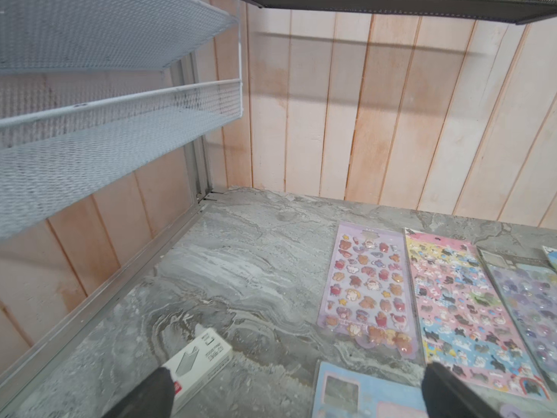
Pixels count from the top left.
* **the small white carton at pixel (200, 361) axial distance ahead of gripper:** 3.0 in
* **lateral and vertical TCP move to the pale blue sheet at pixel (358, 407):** 1.8 in right and 4.4 in down
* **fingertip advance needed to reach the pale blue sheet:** 2.1 in
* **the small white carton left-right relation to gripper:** Left
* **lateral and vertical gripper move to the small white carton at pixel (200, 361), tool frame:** 3.1 in left and 3.6 in down
